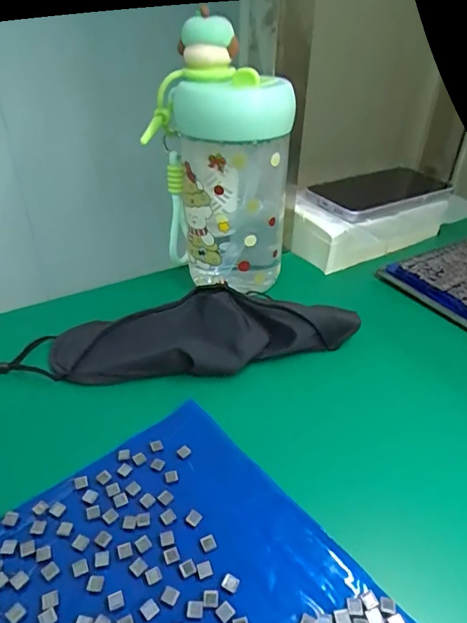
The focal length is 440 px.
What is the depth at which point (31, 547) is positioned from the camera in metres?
0.203

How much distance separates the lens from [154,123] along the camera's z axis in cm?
32.4

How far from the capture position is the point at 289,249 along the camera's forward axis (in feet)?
1.456

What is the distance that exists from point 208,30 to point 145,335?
208 millimetres

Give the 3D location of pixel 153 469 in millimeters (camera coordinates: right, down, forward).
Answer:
(-43, 85, 238)

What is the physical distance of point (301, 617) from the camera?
18.0 cm

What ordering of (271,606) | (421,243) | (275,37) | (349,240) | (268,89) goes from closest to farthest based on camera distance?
(271,606)
(268,89)
(275,37)
(349,240)
(421,243)

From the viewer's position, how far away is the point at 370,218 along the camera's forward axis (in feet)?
1.333

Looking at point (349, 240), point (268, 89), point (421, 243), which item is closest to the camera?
point (268, 89)

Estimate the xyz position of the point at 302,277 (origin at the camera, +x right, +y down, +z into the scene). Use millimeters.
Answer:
(66, -32, 424)

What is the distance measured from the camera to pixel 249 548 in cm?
20.4

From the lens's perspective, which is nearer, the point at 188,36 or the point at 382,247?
the point at 188,36

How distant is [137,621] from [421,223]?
1.369ft

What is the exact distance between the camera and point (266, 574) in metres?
0.194

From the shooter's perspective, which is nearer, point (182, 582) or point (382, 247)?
point (182, 582)

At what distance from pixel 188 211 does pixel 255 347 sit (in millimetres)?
121

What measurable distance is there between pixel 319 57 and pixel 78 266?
21.80 inches

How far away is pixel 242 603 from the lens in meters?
0.184

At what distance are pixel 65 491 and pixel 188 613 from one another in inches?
3.42

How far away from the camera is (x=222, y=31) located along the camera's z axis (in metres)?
0.309

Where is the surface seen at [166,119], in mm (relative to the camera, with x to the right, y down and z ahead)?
(-49, -140, 325)

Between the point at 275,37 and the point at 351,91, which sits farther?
the point at 351,91

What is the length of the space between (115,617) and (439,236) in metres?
0.460
